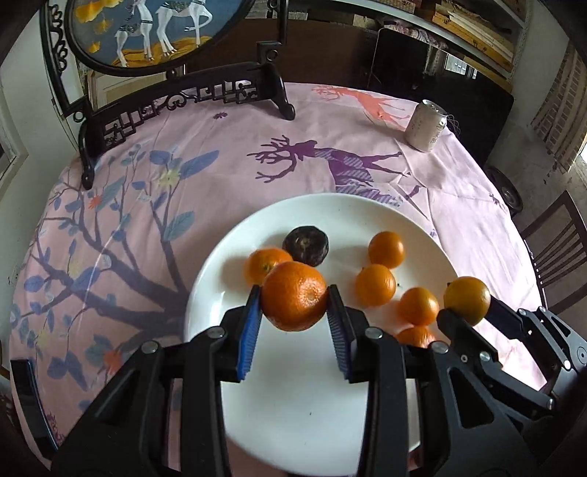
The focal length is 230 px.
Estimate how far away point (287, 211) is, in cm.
20.9
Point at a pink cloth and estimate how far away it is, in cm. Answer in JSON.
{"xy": [115, 257], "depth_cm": 19.7}
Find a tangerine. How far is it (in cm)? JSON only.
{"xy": [294, 295], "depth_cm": 10.7}
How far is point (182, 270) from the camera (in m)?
0.199
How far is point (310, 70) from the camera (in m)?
0.817
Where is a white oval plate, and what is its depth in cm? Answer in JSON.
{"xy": [294, 413], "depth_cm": 13.6}
